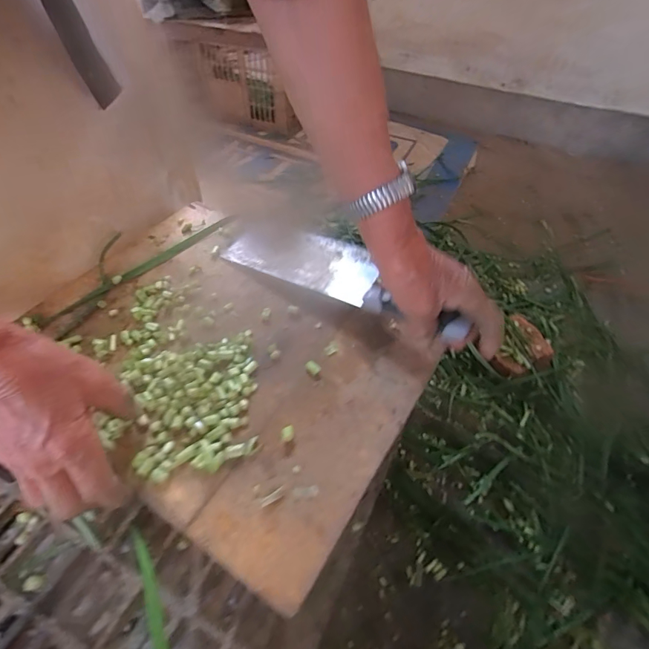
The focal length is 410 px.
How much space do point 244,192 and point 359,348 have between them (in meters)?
0.932

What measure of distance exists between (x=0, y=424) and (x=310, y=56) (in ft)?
0.987

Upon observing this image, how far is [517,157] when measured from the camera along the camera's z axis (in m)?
1.197

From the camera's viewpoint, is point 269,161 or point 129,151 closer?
point 129,151

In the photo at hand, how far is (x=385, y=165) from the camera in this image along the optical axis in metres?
0.297

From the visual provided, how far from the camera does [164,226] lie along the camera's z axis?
504 millimetres

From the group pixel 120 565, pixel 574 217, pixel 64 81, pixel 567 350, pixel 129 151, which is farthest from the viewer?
pixel 574 217

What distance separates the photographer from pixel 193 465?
1.065 ft

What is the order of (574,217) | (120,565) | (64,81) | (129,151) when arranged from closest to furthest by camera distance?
(120,565) < (64,81) < (129,151) < (574,217)

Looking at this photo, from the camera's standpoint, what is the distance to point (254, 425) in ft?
1.153

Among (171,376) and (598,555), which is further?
(598,555)

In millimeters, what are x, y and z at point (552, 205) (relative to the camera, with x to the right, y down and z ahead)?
(617, -325, 1102)

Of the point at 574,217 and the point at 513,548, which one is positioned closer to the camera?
the point at 513,548

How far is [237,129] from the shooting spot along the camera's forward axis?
1.238m

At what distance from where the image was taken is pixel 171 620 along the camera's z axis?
11.21 inches

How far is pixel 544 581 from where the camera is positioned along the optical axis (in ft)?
1.801

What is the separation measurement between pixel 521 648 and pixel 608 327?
588mm

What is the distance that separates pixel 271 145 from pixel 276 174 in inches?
4.09

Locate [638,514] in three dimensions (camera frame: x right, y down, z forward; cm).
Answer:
(43.1, 25.9, 58.8)

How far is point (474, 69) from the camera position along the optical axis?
114.5 centimetres

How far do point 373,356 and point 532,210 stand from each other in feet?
2.883

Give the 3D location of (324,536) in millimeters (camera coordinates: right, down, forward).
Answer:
(0, 147, 300)

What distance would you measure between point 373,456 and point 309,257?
0.229 meters
